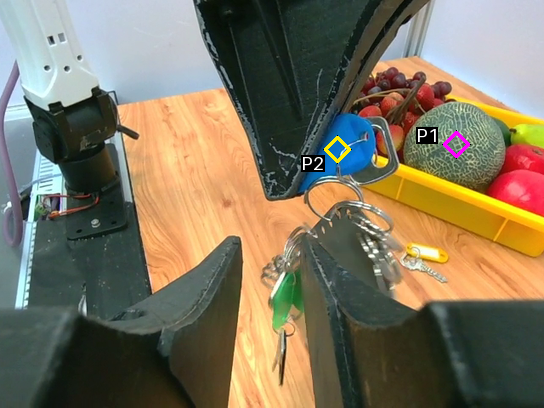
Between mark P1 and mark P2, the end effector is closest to mark P2.
